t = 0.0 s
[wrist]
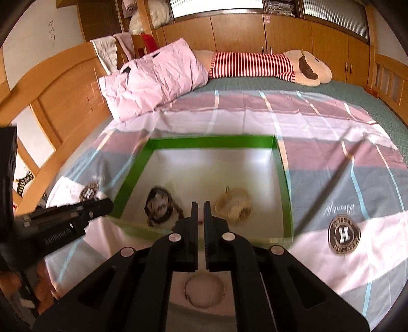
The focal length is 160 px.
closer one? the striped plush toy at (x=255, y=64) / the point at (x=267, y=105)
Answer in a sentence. That would be the point at (x=267, y=105).
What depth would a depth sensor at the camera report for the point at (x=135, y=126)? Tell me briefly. Roughly 22.8 inches from the viewpoint.
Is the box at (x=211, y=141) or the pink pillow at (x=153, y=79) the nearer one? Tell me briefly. The box, by the look of it.
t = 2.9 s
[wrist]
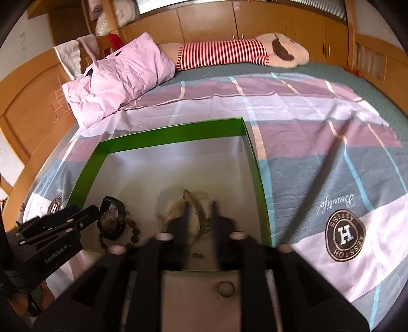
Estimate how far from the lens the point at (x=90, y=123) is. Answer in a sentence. The depth is 20.4 inches.
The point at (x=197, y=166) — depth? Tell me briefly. 10.9 inches, roughly.
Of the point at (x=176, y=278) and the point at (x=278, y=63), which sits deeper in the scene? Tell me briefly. the point at (x=278, y=63)
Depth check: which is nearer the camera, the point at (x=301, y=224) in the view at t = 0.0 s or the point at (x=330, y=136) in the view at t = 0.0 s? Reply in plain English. The point at (x=301, y=224) in the view at t = 0.0 s, it seems.
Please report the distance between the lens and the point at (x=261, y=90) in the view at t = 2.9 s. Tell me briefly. Maybe 17.8 inches.
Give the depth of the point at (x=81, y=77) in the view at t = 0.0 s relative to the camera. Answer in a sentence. It's roughly 18.8 inches from the lens.
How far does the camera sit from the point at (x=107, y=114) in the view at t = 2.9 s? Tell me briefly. Approximately 21.5 inches.
